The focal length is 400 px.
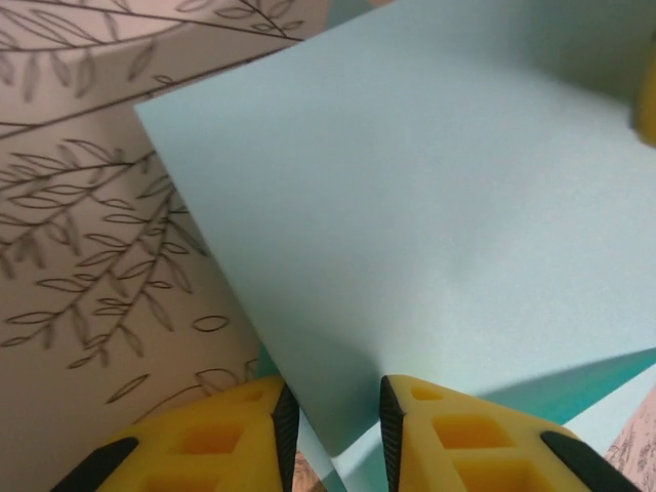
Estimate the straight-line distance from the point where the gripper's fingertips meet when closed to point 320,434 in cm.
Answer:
1.2

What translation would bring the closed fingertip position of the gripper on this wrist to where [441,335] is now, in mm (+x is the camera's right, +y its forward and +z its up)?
(30, 23, 8)

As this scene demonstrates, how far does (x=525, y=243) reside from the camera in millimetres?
129

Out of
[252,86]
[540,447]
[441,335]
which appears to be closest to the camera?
[540,447]

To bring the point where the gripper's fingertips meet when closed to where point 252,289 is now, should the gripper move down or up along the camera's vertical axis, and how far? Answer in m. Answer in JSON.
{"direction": "up", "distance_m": 0.025}

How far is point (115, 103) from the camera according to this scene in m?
0.071

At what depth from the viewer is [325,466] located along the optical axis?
0.103 metres

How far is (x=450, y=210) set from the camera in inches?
4.51

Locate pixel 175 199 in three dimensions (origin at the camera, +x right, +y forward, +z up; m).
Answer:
(-0.030, 0.078, 0.009)

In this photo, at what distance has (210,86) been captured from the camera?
0.077 meters

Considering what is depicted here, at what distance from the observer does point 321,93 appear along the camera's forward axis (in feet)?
0.292

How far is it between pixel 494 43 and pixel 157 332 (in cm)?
11.6

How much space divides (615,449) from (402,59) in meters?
0.251

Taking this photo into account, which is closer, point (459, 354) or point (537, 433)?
point (537, 433)

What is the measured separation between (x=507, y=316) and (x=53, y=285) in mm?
123

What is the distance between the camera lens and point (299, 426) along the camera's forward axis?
0.098 metres

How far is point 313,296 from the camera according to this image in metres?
0.095

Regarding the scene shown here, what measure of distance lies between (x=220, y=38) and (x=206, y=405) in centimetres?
7.2

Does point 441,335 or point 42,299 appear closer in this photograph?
point 42,299

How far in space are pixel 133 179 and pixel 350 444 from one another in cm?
8.1

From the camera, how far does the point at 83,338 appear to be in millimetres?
70

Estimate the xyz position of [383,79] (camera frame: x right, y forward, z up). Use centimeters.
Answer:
(1.3, 9.7, 4.1)

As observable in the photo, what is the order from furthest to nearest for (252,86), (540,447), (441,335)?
(441,335) → (252,86) → (540,447)

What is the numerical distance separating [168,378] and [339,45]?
0.081 meters

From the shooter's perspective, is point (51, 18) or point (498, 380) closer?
point (51, 18)

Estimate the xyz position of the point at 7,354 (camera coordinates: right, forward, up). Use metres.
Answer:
(-0.053, 0.064, -0.017)

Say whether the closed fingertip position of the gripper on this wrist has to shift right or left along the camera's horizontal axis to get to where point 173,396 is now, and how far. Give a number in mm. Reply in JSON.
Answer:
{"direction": "left", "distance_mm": 34}
